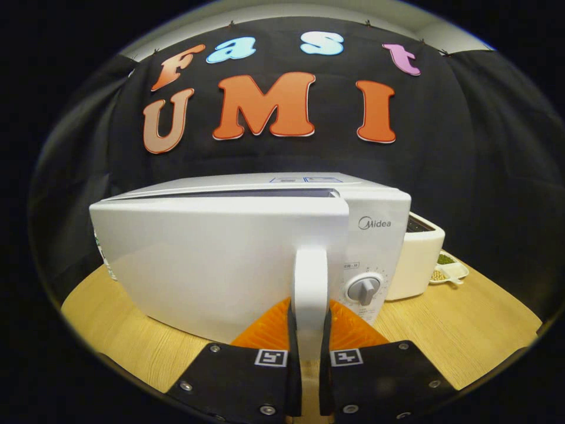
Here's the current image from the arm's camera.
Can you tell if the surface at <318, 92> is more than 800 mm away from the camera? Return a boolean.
false

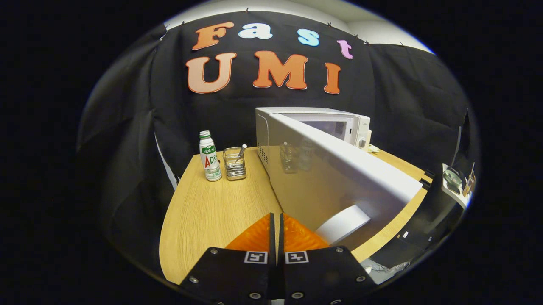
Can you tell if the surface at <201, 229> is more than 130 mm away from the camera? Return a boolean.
true

